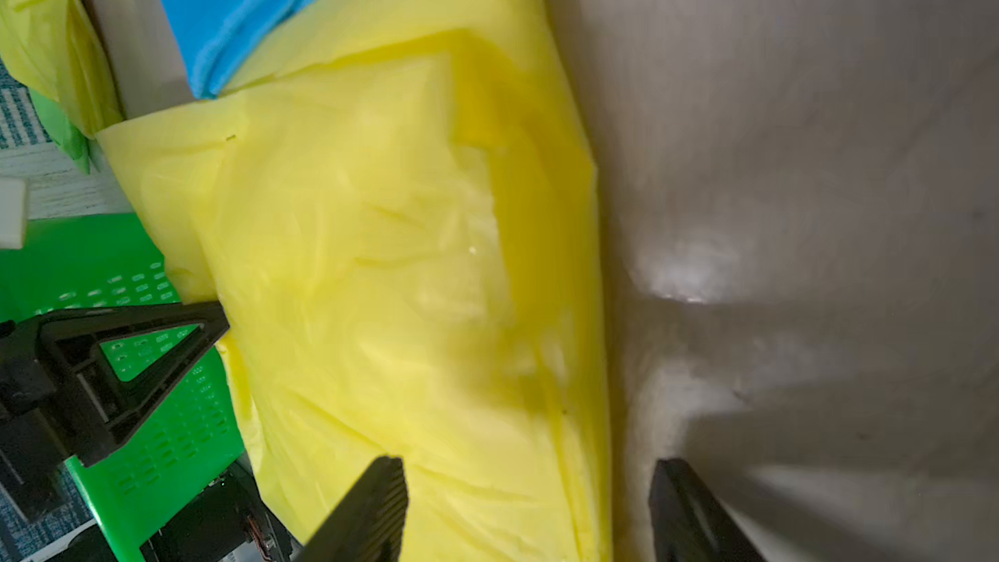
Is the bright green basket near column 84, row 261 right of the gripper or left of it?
left
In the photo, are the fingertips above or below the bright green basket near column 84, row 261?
below
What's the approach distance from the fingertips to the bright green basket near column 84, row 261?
19.8cm
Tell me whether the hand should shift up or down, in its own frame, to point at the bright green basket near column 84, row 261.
down
